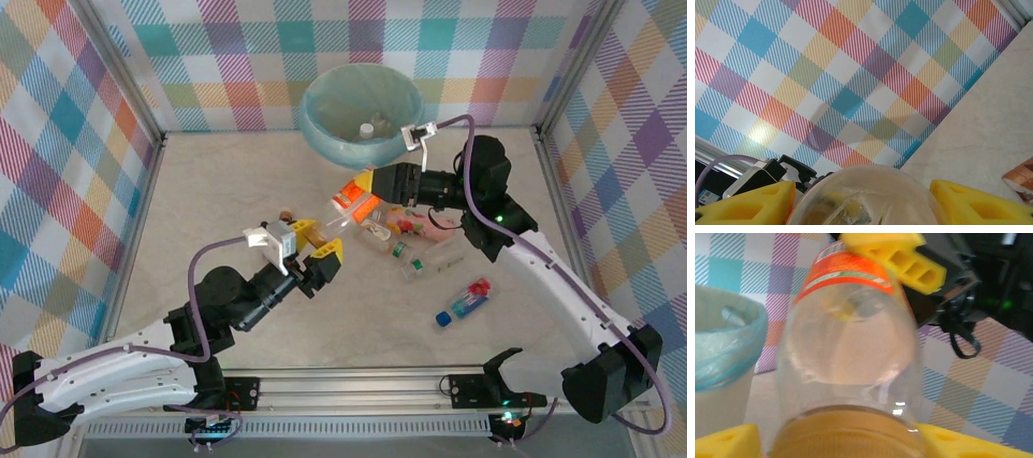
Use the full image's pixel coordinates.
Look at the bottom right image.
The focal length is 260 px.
What lateral offset separates the bottle at (x=849, y=346) from the gripper's fingertips?

Right by 5 millimetres

What's the forward offset of the bottle at (x=849, y=346) from the fingertips along the tool axis?

10 millimetres

